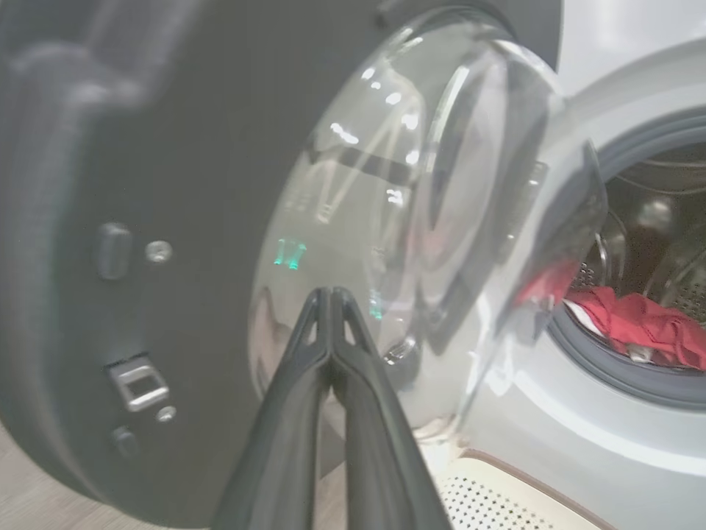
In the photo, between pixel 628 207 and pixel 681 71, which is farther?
pixel 628 207

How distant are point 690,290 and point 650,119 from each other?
50.2cm

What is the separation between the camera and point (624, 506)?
482 mm

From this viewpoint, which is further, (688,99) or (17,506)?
(17,506)

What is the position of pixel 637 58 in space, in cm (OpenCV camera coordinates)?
(28.6, -20.8, 36.6)

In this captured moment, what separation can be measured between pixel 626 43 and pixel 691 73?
6.9 centimetres

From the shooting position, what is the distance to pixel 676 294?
0.706 meters

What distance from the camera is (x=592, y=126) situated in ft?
1.353

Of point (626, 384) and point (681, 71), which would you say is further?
point (626, 384)

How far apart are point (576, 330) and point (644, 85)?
12.08 inches

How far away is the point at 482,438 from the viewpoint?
0.580 m

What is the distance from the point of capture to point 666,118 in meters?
0.375

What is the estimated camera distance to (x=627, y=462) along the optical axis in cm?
46.7

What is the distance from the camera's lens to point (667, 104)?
0.373 meters

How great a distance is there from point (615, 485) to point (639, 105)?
1.600ft

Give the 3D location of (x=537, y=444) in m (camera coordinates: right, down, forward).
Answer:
(0.276, 0.267, 0.530)

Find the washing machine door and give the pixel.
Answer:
(92, 185)

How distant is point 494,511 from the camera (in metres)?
0.539
